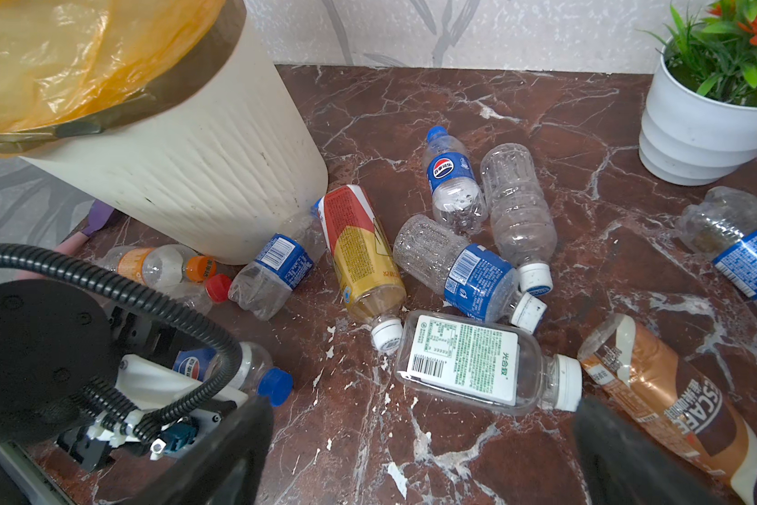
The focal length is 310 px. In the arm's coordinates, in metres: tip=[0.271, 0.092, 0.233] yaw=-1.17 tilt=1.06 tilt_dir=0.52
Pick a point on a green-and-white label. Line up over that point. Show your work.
Green-and-white label: at (464, 358)
Going straight down, the gripper lands at: (468, 435)
Gap right in the picture ≈ 0.005 m
Gap up in the picture ≈ 0.053 m
Picture right, in the arm's axes = (cos(yaw), sin(yaw)) = (cos(-1.17), sin(-1.17)) = (0.390, -0.921)
Picture up, in the arm's axes = (-sin(yaw), cos(yaw)) = (0.921, 0.390)
Move = gap right · picture right + gap up · picture up = 0.005 · (0.390, -0.921) + 0.053 · (0.921, 0.390) = (0.051, 0.016) m
Target = tip + move = (0.271, 0.092) + (0.051, 0.016) = (0.322, 0.108) m
Distance to move = √(0.051² + 0.016²) = 0.053 m
Lined up before the move (within 0.02 m)? 0.053 ≥ 0.02, so no
